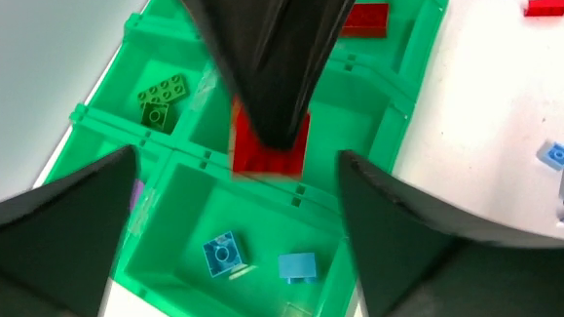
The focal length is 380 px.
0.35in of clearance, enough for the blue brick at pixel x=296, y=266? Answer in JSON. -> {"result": false}
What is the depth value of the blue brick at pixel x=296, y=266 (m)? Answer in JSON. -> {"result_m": 0.314}
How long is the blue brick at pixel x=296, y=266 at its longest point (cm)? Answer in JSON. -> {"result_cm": 3.1}
